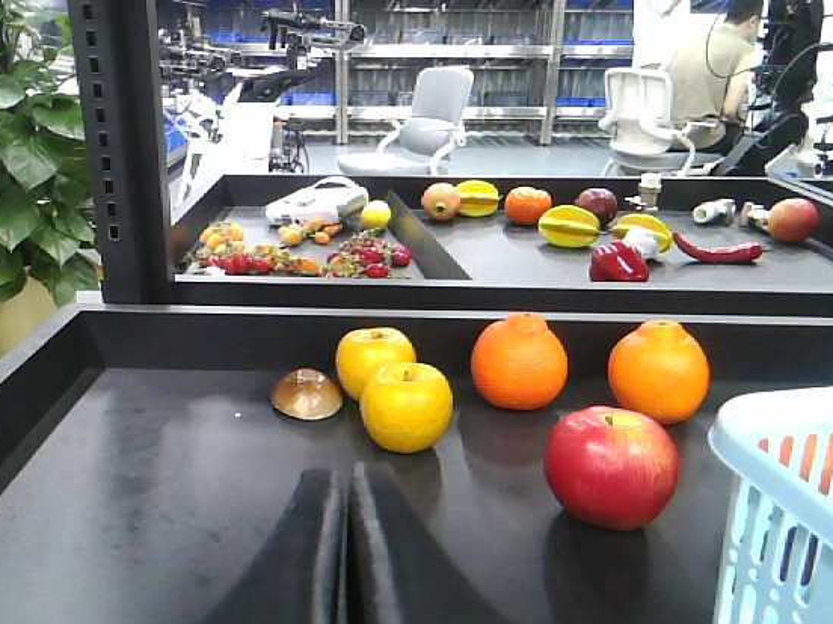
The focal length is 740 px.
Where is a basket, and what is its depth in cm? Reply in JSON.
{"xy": [780, 596], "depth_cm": 38.9}
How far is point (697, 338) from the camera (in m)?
0.81
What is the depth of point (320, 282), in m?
0.91
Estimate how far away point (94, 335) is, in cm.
82.0
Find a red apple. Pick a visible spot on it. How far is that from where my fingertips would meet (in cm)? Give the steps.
Where the fingertips would meet: at (346, 523), depth ≈ 12.0 cm
Red apple: at (610, 455), depth ≈ 53.8 cm
Ahead = object depth - fingertip depth = 53.8 - 12.0 = 41.8 cm
Right of the fingertips ≈ 19.1 cm
Down from the fingertips ≈ 5.5 cm
Straight-line distance = √(ahead² + right² + down²) = √(41.8² + 19.1² + 5.5²) = 46.3 cm
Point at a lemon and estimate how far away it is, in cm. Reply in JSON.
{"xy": [375, 217], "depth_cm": 139.2}
